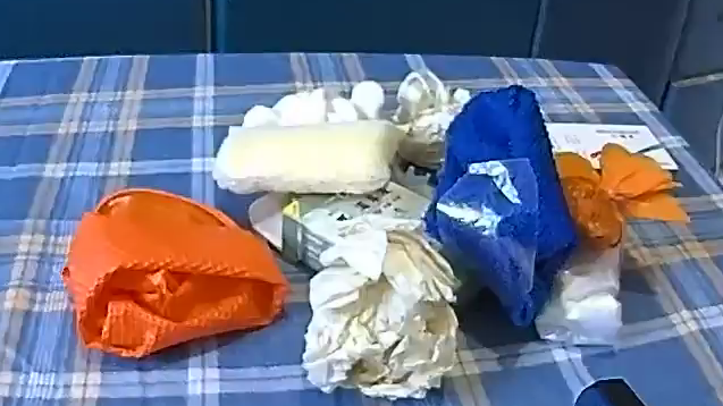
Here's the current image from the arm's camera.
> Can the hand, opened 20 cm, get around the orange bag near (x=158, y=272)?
yes
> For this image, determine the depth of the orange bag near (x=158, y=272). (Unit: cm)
26.4 cm
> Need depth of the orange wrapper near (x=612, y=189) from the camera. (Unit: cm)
28.8 cm
